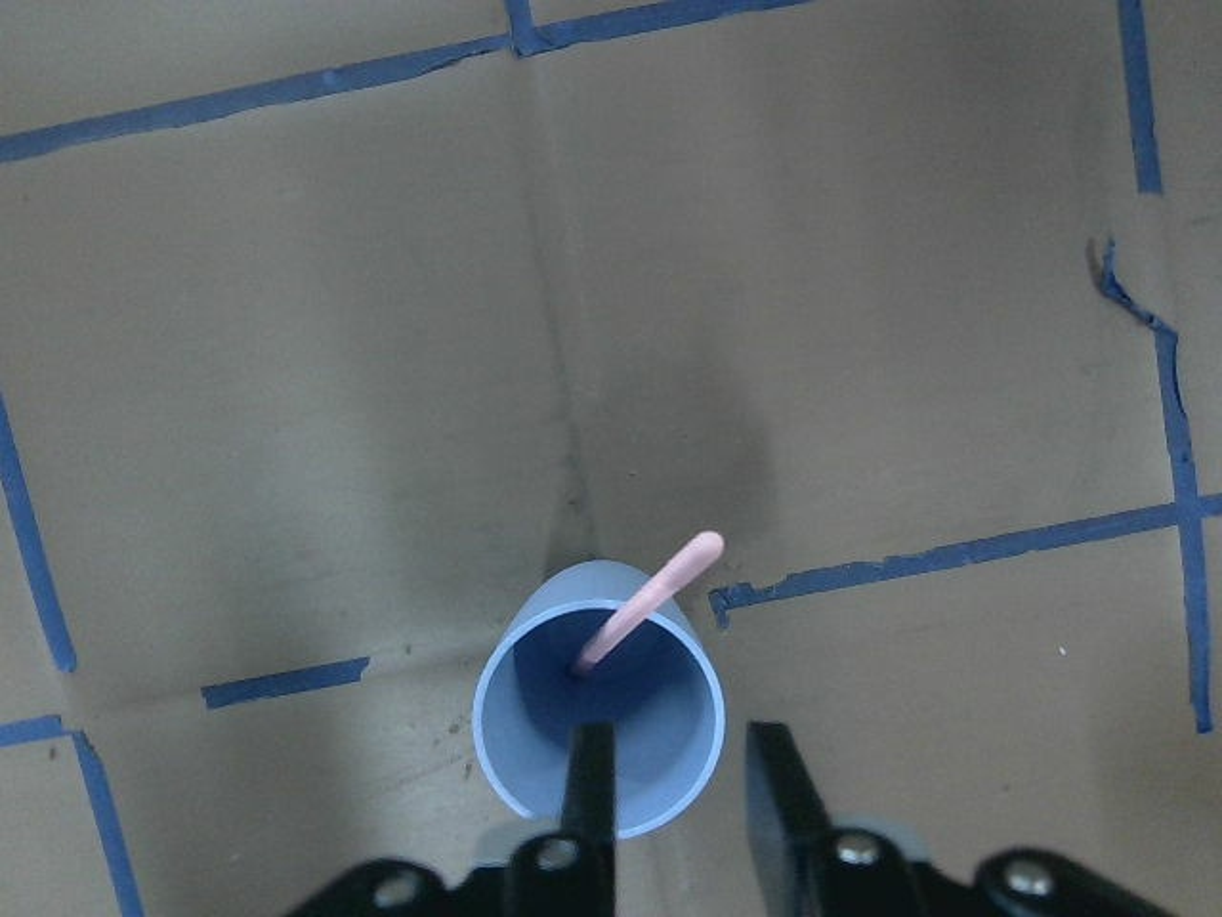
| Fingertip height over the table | 21.6 cm |
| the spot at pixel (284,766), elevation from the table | 0.0 cm |
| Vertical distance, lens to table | 36.6 cm |
